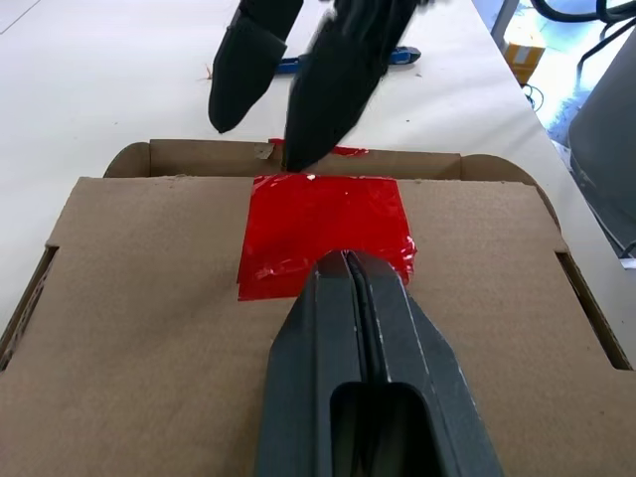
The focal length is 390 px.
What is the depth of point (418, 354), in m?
0.061
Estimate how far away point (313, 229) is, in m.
0.116
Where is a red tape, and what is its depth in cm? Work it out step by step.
Pixel: (305, 216)
Edge pixels: (244, 238), (408, 227)
Size in pixels = √((408 - 244)² + (238 - 227)²) = 164 px
True size ≈ 4.8 cm
Distance = focal length · true size / size in pixels = 390 · 4.8 / 164 = 11.4 cm
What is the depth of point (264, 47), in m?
0.155
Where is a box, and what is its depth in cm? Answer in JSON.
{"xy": [133, 352], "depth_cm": 9.2}
